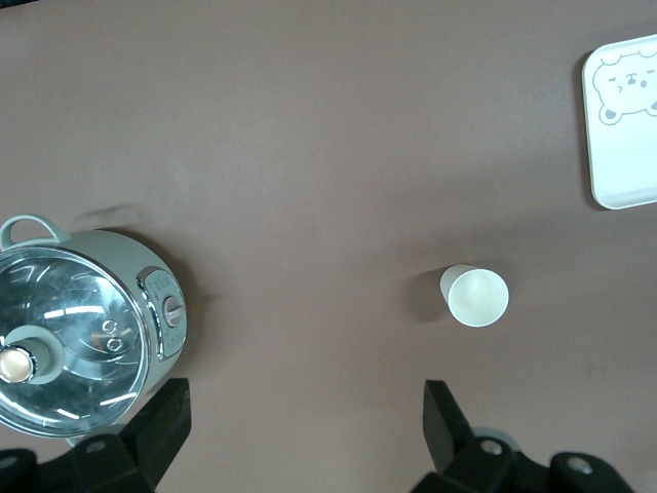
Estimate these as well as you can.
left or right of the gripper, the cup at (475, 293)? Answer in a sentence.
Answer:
From the hand's current position, the cup at (475, 293) is to the right.
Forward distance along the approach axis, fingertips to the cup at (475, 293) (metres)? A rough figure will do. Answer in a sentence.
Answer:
Only counting the approach direction, the cup at (475, 293) is forward of the fingertip plane by 0.36 m.
